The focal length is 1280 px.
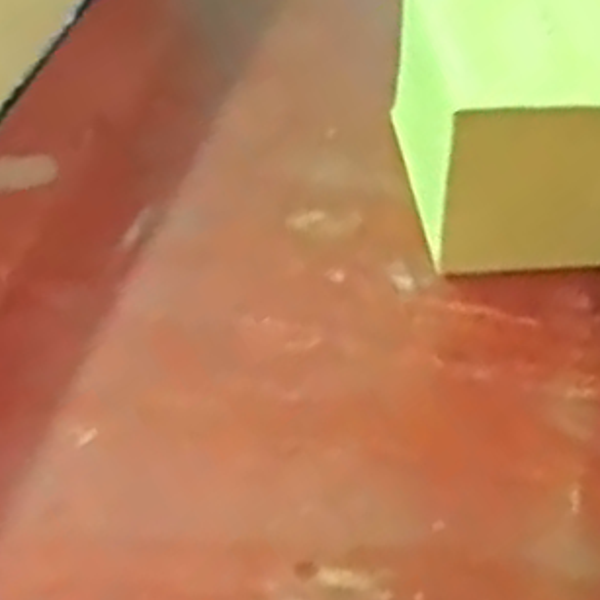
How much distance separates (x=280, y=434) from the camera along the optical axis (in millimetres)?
631

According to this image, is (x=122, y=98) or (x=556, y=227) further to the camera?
(x=122, y=98)

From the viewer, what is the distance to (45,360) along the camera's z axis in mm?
660

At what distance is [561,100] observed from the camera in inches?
26.18

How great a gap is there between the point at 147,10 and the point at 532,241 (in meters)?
0.351

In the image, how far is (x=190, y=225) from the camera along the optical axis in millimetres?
741

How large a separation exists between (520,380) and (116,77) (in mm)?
343

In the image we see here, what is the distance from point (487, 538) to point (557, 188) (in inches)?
7.73

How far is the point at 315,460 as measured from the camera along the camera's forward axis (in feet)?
2.034

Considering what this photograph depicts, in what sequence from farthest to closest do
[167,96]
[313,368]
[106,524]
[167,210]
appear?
1. [167,96]
2. [167,210]
3. [313,368]
4. [106,524]

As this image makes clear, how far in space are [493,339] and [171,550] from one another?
208mm

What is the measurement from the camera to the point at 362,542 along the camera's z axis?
0.587 m

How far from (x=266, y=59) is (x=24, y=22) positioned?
15.7 cm

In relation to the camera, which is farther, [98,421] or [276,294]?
[276,294]

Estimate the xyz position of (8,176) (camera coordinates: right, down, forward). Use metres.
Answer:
(-0.166, -0.071, 0.753)

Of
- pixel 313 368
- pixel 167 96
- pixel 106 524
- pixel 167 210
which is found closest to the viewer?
pixel 106 524

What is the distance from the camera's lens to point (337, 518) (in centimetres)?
59.6

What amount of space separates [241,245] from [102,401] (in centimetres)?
13.6

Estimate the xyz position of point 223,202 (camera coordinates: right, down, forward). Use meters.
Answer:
(-0.044, -0.058, 0.760)

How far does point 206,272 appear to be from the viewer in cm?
71.3

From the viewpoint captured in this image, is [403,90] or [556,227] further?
[403,90]

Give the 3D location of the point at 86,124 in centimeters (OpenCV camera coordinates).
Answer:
(-12.9, -10.8, 79.3)

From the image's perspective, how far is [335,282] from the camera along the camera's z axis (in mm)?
703
